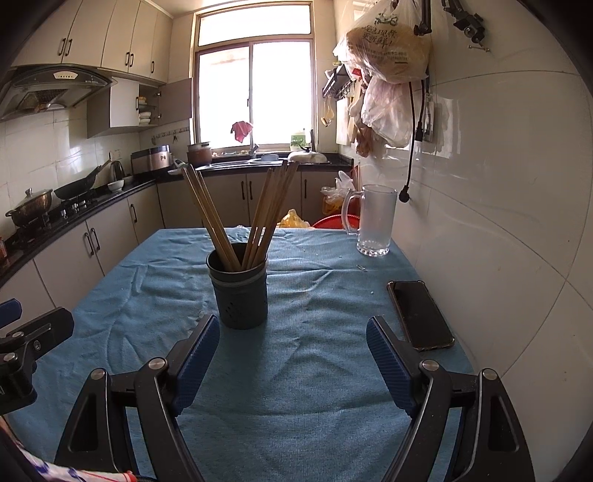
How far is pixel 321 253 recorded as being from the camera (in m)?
0.519

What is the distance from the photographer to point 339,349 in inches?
11.17

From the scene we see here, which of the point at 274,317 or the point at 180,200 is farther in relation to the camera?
the point at 180,200

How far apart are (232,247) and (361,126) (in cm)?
88.3

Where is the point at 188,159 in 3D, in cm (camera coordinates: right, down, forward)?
(-92.2, -85.6, 172.9)

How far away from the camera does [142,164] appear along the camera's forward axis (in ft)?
4.457

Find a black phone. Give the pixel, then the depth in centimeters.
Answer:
[420,314], 31.9 centimeters

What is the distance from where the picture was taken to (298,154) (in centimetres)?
149.5

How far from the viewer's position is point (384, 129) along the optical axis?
602 millimetres

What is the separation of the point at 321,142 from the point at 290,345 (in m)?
1.850

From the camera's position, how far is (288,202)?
1.543 metres

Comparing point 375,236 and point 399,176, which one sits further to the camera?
point 399,176

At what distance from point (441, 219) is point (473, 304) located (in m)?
0.240

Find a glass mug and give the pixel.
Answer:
[374, 223]

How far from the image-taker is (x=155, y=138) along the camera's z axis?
1.750 m

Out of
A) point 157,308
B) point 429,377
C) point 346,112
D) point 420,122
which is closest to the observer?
point 429,377

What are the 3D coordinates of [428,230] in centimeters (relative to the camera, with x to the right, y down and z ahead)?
(38.7, -7.5, 56.3)

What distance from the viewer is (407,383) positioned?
65 mm

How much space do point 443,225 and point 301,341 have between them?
462 mm
